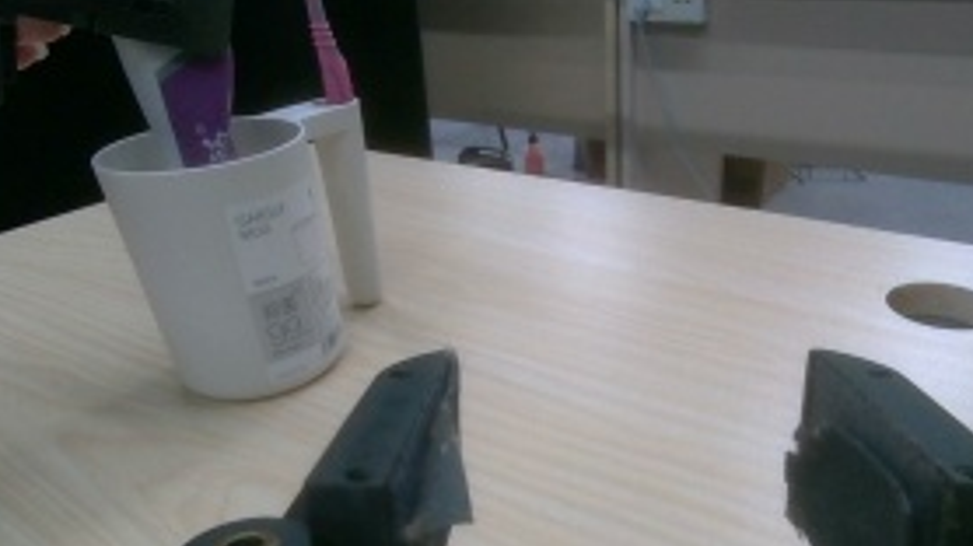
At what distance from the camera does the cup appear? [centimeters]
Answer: 27.7 cm
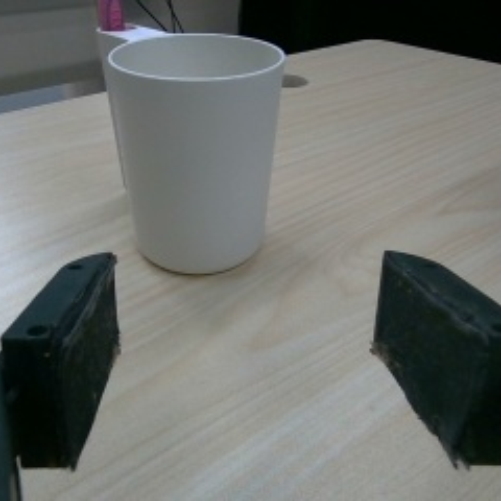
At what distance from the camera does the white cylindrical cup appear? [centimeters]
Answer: 18.1 cm
